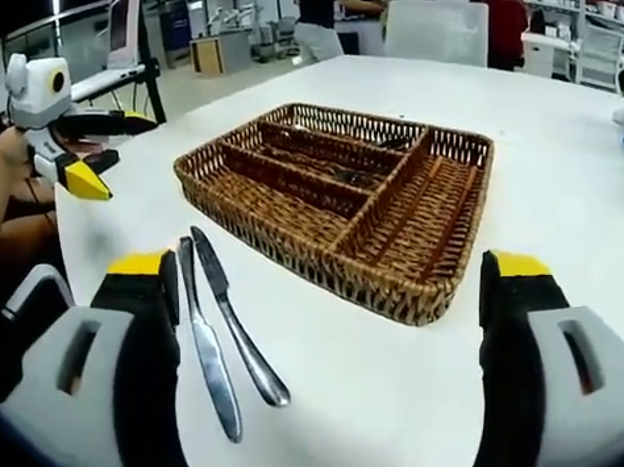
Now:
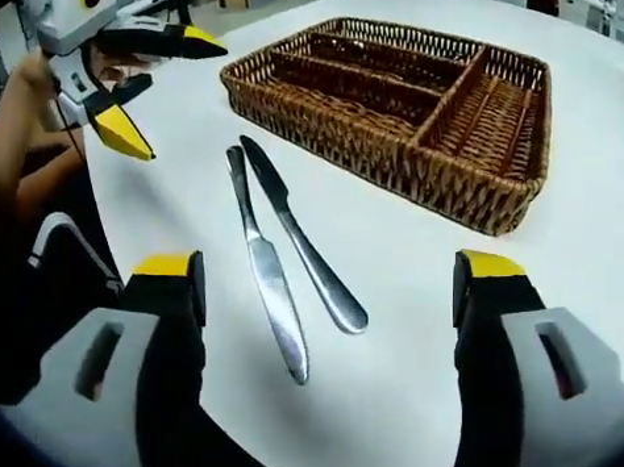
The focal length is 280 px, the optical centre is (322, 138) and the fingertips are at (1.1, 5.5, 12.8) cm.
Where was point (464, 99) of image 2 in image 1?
[401, 188]
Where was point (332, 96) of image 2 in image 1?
[275, 190]
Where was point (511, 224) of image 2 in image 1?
[433, 315]
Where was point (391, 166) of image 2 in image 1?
[315, 266]
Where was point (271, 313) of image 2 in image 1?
[210, 385]
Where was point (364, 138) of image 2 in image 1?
[290, 241]
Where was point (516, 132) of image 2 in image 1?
[454, 217]
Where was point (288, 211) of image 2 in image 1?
[227, 301]
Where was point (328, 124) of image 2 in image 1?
[260, 227]
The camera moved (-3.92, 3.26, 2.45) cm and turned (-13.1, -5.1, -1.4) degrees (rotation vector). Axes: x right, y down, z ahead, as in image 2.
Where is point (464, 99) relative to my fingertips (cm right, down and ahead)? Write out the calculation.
Match in image 1: (401, 188)
Lens distortion: too large to triangulate
Depth by eye ≈ 27.9 cm
Right of the camera ≈ 15.6 cm
Down from the camera ≈ -4.3 cm
Offset = (right, down, depth) − fingertips = (15.6, -4.3, 27.9) − (1.1, 5.5, 12.8) = (14.5, -9.8, 15.1) cm
Is that point where the fingertips would close? no
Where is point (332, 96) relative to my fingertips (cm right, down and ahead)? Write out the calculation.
Match in image 1: (275, 190)
Lens distortion: small
Without the rotation = (275, 190) rotated by (13.1, 5.1, 1.4) degrees = (300, 124)
Shift in x = 300 − 332 = -32 px
Pixels from centre = 300 − 322 = -22 px
Depth = (focal length × move right − pixels from centre × move ahead) / shift = (280 × (-3.92) − (-22) × 2.45) / (-32) = (-1097.6 − (-53.9)) / (-32) = -1043.7 / (-32) = 32.6 cm
Right of the camera = (x − centre x) × depth / focal length = (332 − 322) × 32.6 / 280 = 1.2 cm
Down from the camera = (y − centre y) × depth / focal length = (96 − 138) × 32.6 / 280 = -4.9 cm
Offset = (right, down, depth) − fingertips = (1.2, -4.9, 32.6) − (1.1, 5.5, 12.8) = (0.1, -10.4, 19.8) cm
Is that point where the fingertips would close? no
